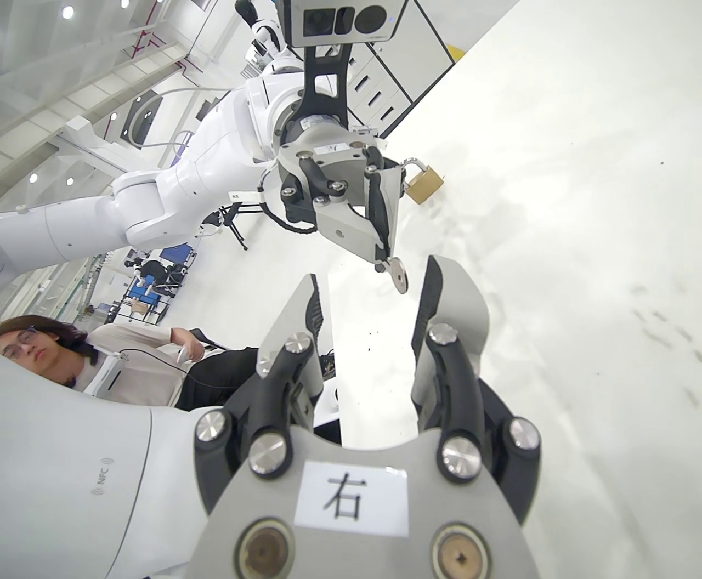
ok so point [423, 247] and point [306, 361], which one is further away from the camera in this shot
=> Point [423, 247]
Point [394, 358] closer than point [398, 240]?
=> Yep
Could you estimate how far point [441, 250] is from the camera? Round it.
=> 30cm
